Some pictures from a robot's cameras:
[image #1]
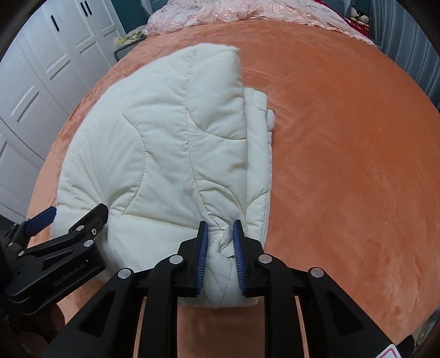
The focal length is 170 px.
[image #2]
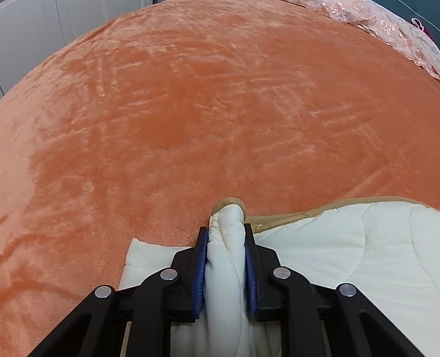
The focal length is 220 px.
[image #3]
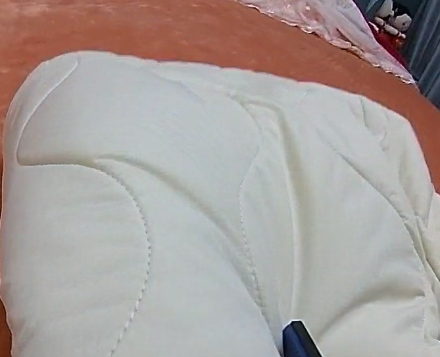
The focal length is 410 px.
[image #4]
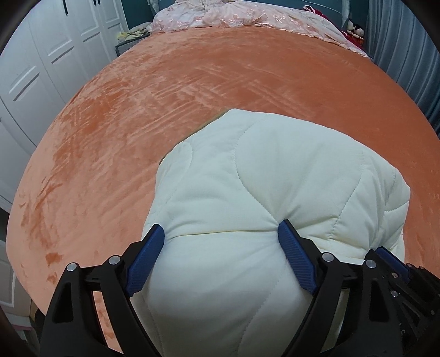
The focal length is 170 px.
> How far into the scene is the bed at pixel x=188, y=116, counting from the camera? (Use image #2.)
184 mm.
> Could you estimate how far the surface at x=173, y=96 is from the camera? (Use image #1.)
135 mm.
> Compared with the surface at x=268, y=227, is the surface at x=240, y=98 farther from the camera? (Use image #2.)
Yes.
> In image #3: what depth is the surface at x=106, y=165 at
118 mm.
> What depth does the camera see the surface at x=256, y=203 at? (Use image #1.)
144 mm.
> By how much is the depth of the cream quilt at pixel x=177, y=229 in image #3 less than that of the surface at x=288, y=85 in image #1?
162 mm.
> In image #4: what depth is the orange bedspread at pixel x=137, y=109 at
287 mm.
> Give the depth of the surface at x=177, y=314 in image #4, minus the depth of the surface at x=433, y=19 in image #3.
-1890 mm.
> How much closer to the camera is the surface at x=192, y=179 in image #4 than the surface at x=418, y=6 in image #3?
1933 mm.
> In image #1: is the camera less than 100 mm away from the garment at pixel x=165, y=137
No.
